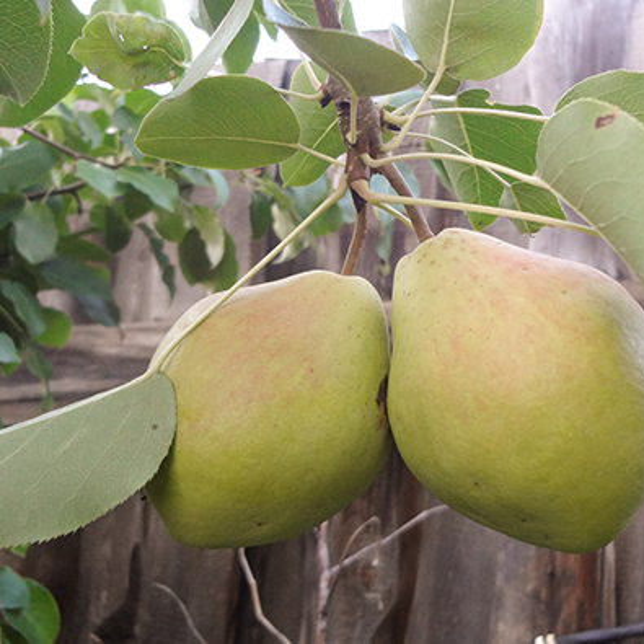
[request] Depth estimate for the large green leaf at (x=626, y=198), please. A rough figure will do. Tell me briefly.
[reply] 8 inches from the camera.
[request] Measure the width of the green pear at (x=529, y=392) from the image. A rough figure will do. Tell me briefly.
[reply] About 3 inches across.
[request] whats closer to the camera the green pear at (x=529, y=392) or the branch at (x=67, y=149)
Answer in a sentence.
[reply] The green pear is nearer.
